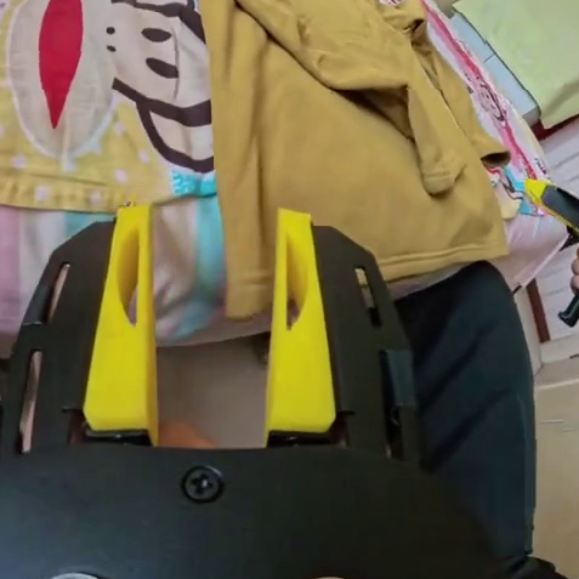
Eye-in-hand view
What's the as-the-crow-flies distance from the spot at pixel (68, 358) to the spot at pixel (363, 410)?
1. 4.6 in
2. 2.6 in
2
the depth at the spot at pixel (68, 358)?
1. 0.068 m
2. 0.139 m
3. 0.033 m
1
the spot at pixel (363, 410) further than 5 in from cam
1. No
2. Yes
1
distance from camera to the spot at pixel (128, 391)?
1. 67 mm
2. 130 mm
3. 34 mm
1
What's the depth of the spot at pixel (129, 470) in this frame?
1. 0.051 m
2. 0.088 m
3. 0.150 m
1
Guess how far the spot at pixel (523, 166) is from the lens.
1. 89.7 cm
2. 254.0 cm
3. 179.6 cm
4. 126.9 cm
1
